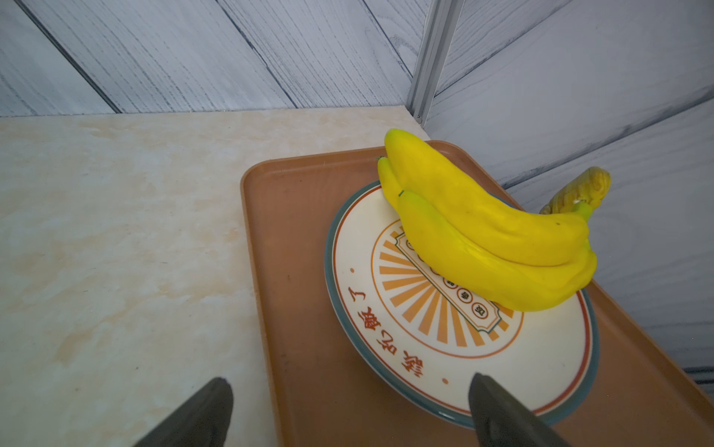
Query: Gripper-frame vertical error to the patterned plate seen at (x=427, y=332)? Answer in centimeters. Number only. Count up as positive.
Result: -4.1
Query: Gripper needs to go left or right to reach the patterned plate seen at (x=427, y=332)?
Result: right
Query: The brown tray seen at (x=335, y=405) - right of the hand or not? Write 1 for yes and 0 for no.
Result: 0
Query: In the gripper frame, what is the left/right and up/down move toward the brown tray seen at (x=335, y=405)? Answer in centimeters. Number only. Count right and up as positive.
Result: -1.1, -5.9
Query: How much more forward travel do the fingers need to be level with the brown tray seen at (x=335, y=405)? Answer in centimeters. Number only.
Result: 2.4
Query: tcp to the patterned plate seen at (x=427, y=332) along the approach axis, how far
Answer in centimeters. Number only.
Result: 5.8
